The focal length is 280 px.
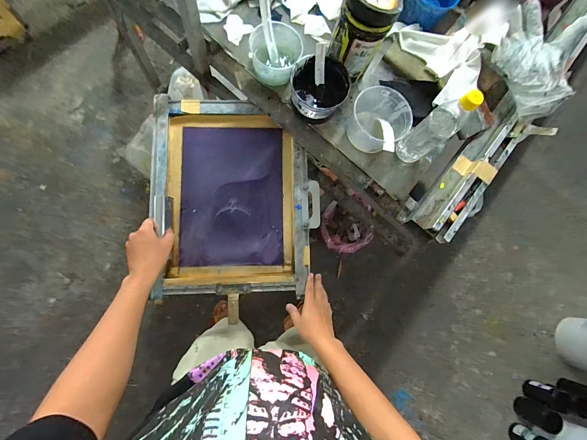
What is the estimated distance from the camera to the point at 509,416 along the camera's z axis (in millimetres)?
1440

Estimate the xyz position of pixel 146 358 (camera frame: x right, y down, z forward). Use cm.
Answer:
(-68.1, 64.1, 127.4)

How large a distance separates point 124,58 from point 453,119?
172.1cm

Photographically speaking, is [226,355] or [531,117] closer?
[226,355]

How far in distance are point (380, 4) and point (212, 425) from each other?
703 mm

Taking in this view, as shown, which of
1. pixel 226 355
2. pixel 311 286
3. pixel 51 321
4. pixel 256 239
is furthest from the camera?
pixel 51 321

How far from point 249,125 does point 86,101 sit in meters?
1.256

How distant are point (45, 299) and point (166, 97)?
118.1cm

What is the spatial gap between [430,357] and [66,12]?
8.699 feet

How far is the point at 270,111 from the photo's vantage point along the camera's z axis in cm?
71.6

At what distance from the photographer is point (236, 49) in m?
0.668

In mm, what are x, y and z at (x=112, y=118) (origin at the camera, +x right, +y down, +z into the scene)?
(-957, -534, 1453)

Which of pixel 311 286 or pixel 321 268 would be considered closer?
pixel 311 286

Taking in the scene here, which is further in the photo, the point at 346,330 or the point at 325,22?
the point at 346,330

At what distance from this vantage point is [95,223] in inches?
54.44

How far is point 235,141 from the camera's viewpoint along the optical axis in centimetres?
74.7

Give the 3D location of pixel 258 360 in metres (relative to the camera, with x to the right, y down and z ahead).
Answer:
(-0.051, 0.205, 0.402)

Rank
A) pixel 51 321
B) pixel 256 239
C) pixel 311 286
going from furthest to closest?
pixel 51 321, pixel 256 239, pixel 311 286

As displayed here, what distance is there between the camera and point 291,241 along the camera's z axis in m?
0.727

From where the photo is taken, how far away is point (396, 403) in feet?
4.351

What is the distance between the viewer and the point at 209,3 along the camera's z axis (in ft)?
2.116

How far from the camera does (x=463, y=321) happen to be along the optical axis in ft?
4.882

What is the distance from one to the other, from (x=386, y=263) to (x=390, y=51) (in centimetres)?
99.0
